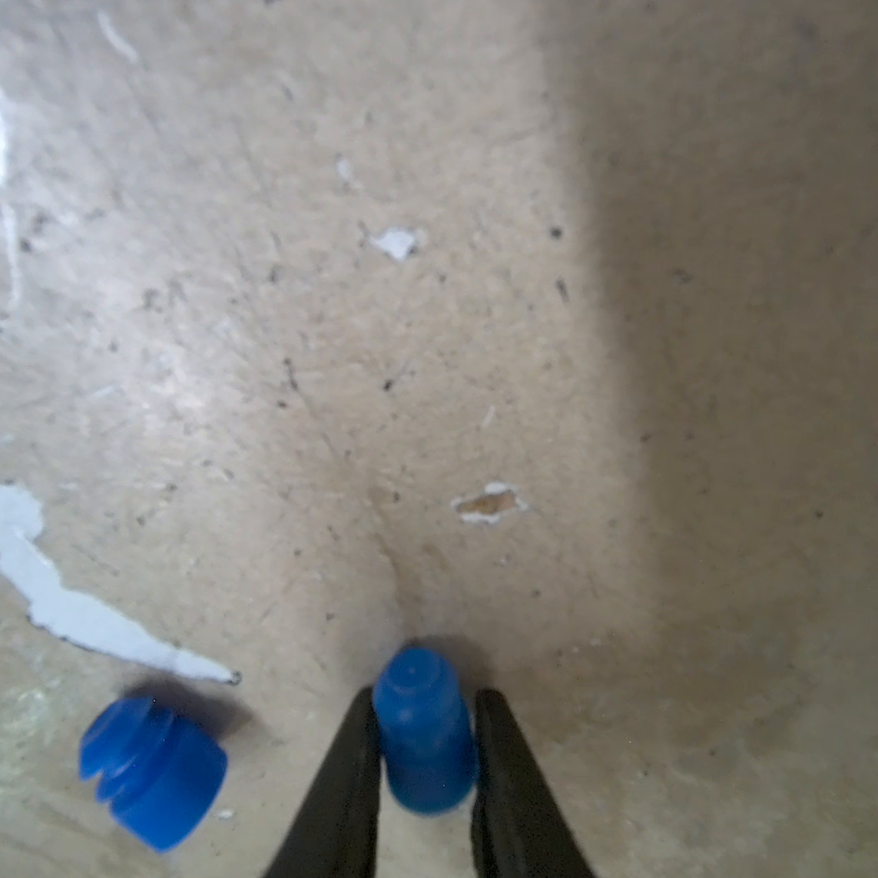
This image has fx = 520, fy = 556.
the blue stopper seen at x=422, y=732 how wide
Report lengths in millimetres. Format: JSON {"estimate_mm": 15}
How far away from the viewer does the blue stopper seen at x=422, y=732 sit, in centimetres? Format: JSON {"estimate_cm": 8.1}
